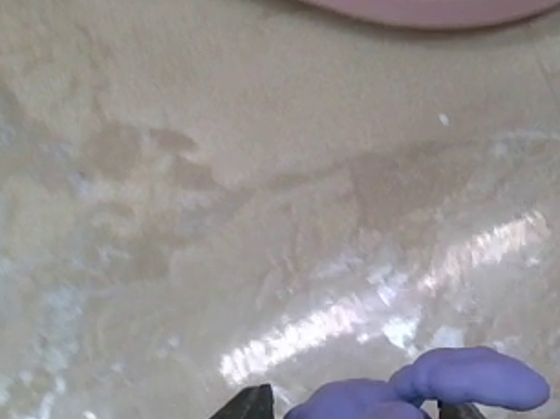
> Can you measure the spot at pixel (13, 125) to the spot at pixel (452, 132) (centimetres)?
13 centimetres
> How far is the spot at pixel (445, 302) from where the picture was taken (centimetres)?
21 centimetres
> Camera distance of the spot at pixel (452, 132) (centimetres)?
23 centimetres
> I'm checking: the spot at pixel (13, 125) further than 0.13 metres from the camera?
yep
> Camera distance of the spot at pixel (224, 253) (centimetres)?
22 centimetres
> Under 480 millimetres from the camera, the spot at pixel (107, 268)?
yep
